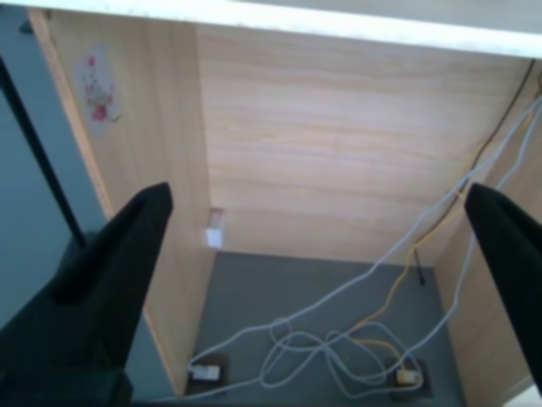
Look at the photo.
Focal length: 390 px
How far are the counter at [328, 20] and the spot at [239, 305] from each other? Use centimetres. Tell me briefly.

Around 97.3 centimeters.

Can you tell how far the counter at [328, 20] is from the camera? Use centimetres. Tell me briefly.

I'd say 29.5 centimeters.

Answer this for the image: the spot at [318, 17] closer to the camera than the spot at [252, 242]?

yes

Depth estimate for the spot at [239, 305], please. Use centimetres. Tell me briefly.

The spot at [239, 305] sits about 115.7 centimeters away.

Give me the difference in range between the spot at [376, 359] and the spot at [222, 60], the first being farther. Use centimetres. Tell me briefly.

23.8 centimeters more distance.

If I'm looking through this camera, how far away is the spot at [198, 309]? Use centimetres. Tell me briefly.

Around 107.4 centimeters.

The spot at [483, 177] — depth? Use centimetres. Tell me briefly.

Approximately 99.6 centimeters.

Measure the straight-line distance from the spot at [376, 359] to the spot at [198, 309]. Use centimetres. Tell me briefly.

Roughly 50.4 centimeters.

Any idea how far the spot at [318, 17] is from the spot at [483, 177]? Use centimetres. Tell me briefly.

Best guess: 87.1 centimeters.

